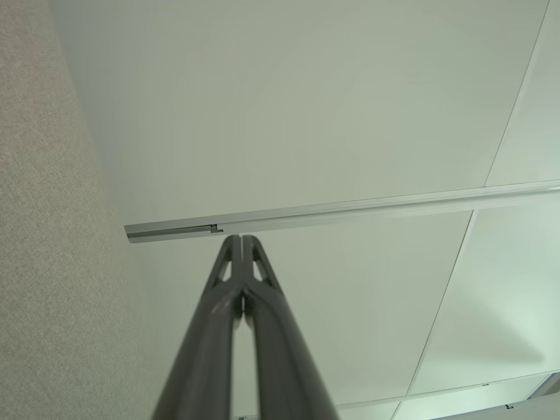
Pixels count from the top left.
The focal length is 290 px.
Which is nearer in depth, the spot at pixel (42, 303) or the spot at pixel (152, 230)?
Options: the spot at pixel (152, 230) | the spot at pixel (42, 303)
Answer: the spot at pixel (42, 303)
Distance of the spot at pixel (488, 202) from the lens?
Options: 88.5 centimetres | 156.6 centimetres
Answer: 88.5 centimetres
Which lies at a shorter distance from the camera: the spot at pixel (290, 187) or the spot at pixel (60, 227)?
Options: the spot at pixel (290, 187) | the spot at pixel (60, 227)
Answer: the spot at pixel (60, 227)
